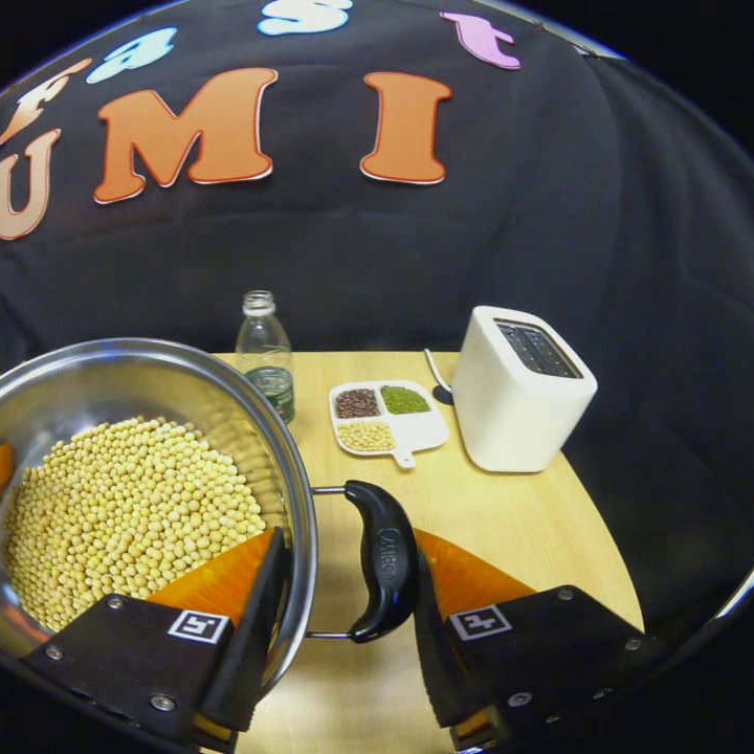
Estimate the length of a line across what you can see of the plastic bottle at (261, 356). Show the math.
Actual size ~ 5.4 cm
Edges: (237, 358), (291, 355)
Apparent size = sqrt((291 - 237)**2 + (358 - 355)**2) = 54 px
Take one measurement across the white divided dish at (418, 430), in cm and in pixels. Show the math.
Actual size ~ 15.5 cm
Edges: (332, 424), (445, 424)
Apparent size = 445 - 332 = 113 px
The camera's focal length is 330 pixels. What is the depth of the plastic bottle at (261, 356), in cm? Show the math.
Distance = focal length * actual size / apparent size = 330 * 5.4 / 54 = 33.0 cm
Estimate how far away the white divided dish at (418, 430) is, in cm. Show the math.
Distance = focal length * actual size / apparent size = 330 * 15.5 / 113 = 45.3 cm
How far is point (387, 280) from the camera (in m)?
0.61
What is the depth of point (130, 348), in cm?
19.1
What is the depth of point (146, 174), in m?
0.39
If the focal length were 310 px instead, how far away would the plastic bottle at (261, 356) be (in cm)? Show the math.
Distance = focal length * actual size / apparent size = 310 * 5.4 / 54 = 31.0 cm
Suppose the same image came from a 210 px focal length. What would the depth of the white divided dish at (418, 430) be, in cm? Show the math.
Distance = focal length * actual size / apparent size = 210 * 15.5 / 113 = 28.8 cm
